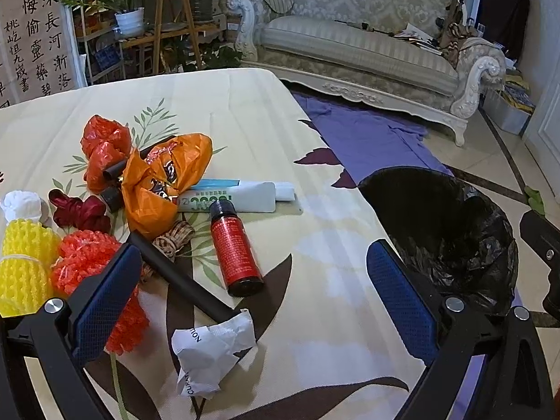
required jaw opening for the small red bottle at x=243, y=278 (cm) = 2.2
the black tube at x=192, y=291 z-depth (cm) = 15.6
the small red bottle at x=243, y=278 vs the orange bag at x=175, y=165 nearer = small red bottle
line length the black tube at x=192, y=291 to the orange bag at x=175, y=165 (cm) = 9.3
